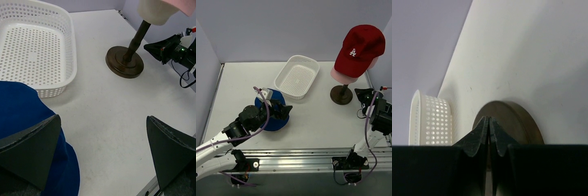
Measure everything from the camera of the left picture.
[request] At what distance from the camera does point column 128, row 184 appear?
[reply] 38.9 centimeters
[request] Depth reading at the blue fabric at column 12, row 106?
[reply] 18.6 centimeters
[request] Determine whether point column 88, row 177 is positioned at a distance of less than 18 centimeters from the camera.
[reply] No
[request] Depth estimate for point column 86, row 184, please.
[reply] 36.7 centimeters
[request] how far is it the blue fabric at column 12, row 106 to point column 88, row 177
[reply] 27.0 centimeters
